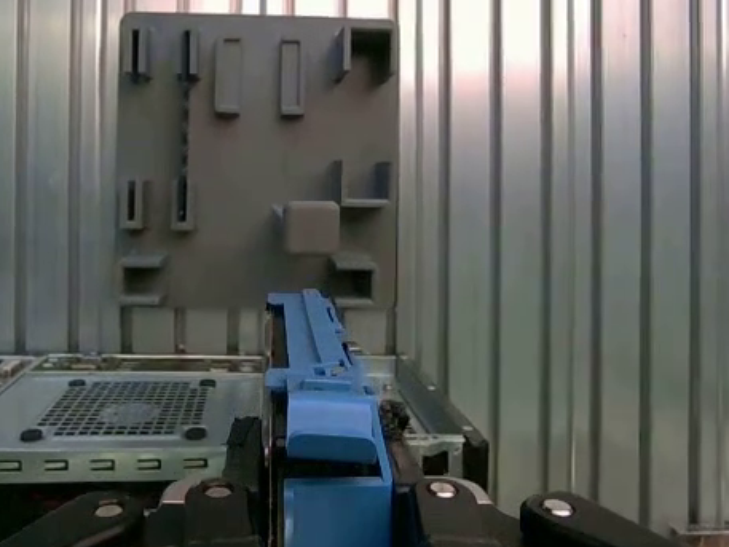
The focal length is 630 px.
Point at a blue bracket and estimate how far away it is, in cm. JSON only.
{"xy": [335, 514], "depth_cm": 11.7}
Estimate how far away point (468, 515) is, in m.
0.10
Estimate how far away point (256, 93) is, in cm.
46.1
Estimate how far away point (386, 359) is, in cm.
46.4
